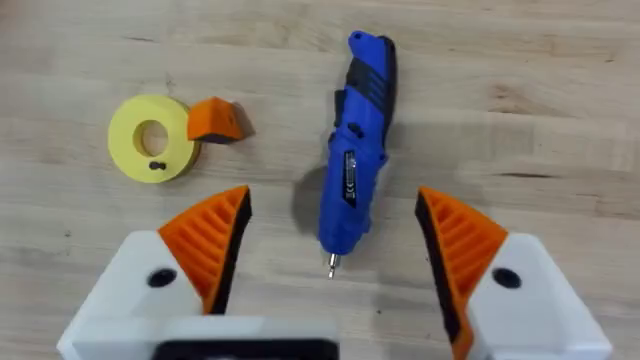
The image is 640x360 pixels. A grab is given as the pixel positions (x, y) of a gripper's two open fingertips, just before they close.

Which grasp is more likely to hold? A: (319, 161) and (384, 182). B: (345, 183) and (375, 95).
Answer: A

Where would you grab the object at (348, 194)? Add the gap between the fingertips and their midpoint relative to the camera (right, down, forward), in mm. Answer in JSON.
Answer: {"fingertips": [[318, 141], [399, 152]], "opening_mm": 79, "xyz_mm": [33, -27, 351]}

